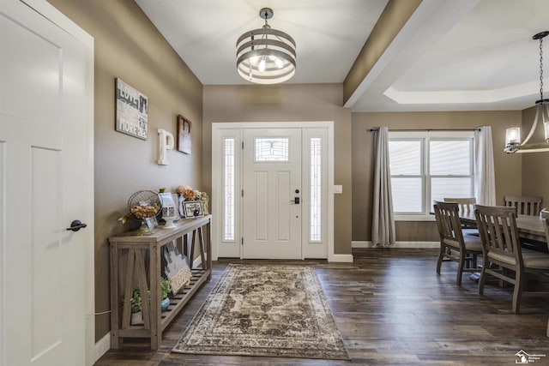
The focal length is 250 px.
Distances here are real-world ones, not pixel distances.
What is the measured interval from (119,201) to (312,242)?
2868mm

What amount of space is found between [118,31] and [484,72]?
14.8 ft

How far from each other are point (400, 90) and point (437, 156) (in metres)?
1.57

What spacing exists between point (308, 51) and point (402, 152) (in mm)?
2950

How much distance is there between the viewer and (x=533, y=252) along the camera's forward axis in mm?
2635

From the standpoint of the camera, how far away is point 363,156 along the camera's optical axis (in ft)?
15.7

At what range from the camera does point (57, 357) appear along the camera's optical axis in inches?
55.2

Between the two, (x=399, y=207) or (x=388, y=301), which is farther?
(x=399, y=207)

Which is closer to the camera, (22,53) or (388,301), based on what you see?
(22,53)

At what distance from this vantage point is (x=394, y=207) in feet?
15.9

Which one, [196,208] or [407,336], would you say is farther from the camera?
[196,208]

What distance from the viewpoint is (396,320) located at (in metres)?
2.24

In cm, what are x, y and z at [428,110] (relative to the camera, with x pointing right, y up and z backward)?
(288, 136, -464)

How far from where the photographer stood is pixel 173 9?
2281 millimetres

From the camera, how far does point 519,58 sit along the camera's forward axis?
10.2 ft

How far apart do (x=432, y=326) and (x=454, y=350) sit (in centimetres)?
30

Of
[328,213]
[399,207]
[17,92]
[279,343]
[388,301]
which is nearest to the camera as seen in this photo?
[17,92]

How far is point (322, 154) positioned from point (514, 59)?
2.66m

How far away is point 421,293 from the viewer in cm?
278

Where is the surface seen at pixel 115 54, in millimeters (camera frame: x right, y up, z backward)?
(-1236, 999, -1928)

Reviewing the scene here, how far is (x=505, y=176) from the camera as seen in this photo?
4.70 meters

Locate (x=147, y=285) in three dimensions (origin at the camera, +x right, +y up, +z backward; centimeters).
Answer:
(-97, -77, -188)

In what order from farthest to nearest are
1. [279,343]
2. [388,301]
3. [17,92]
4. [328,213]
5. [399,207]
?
[399,207]
[328,213]
[388,301]
[279,343]
[17,92]
